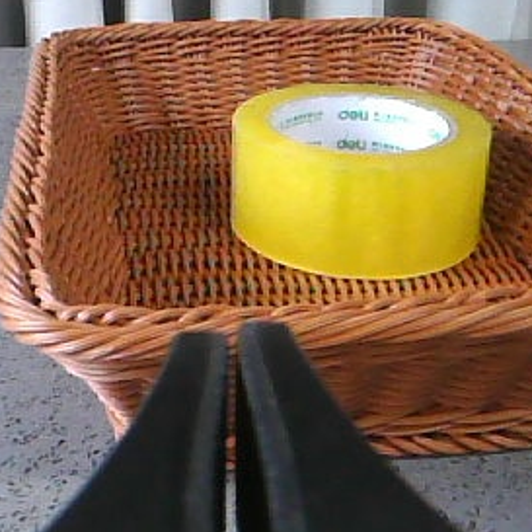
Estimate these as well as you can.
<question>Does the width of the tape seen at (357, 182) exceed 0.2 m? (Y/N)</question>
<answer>N</answer>
